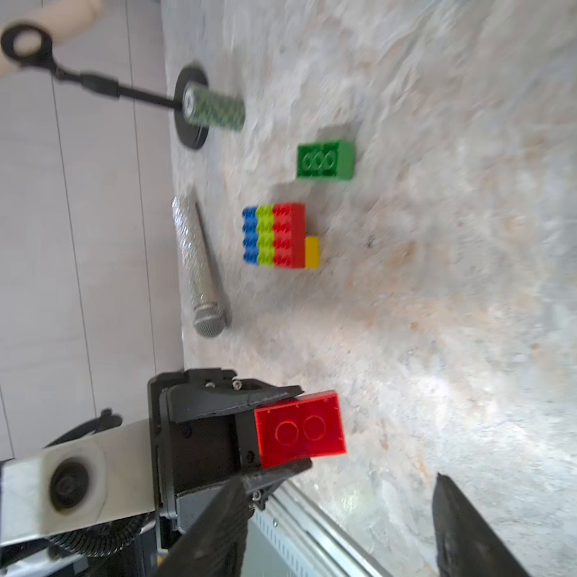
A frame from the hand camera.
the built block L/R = Left.
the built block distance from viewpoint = 359 millimeters.
